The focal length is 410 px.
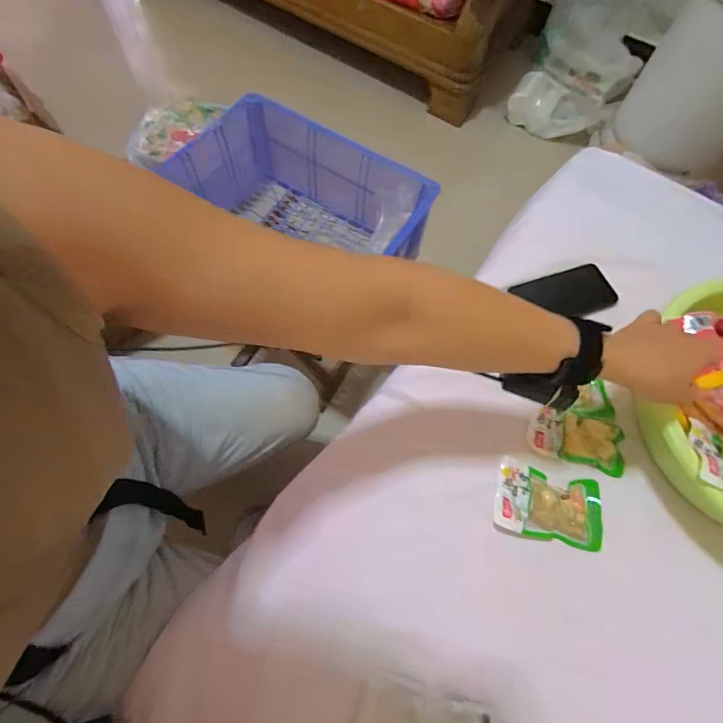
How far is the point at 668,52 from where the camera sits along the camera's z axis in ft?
4.269

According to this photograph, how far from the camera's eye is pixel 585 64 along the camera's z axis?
170.9 cm

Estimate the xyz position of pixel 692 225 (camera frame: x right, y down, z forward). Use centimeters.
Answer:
(58.7, -24.1, 72.9)

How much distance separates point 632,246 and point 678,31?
1.035m

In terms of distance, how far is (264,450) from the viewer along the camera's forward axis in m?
0.604

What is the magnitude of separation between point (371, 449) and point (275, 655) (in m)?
0.236

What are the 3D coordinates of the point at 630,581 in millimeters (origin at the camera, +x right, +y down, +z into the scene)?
(298, 243, 455)

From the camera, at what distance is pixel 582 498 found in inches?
18.69

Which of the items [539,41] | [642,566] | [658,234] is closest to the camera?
[642,566]

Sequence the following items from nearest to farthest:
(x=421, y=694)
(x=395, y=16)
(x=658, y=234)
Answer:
(x=421, y=694)
(x=658, y=234)
(x=395, y=16)

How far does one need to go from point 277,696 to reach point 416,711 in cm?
13.5

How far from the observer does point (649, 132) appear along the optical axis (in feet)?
4.744

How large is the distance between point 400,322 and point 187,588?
394 millimetres

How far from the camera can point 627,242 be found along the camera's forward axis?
2.510ft

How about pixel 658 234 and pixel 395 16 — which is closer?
pixel 658 234

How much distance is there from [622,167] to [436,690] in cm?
85.1

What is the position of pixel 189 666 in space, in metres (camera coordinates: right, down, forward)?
(-0.178, 0.317, 0.426)

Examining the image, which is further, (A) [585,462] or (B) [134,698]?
(A) [585,462]

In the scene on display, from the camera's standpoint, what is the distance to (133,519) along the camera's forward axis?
42.8 centimetres

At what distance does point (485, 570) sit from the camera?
45.9cm

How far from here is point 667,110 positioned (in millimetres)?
1385

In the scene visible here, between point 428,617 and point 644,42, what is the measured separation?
6.840 feet

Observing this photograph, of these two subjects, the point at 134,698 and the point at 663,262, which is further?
the point at 663,262
